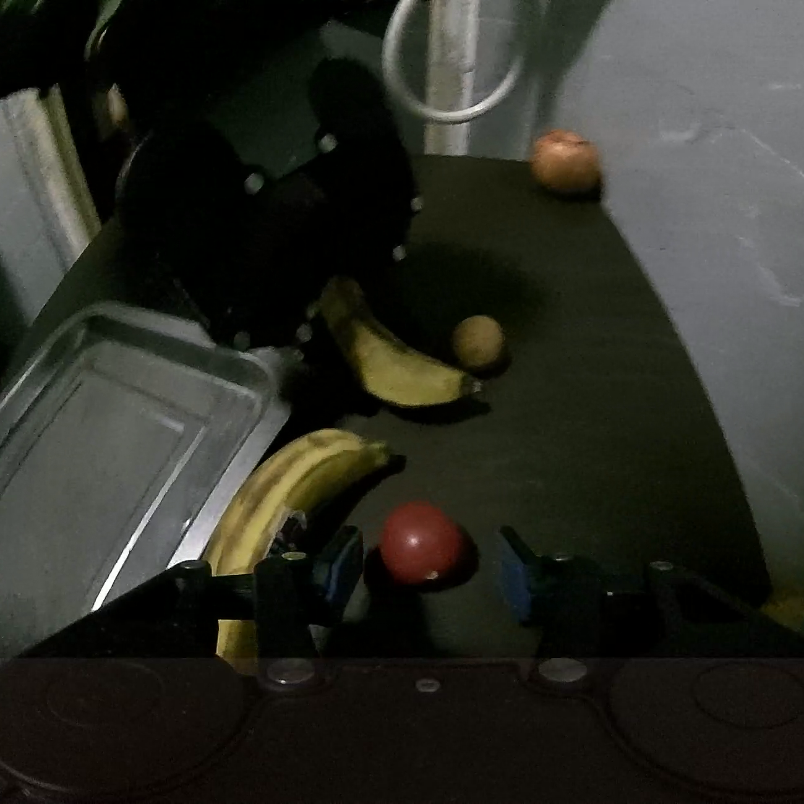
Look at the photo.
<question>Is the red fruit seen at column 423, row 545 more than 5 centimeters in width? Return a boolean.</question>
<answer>False</answer>
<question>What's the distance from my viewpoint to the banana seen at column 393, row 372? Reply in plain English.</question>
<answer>The depth at the banana seen at column 393, row 372 is 20.4 centimeters.</answer>
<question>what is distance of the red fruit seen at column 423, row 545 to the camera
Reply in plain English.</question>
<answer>The depth at the red fruit seen at column 423, row 545 is 15.3 centimeters.</answer>
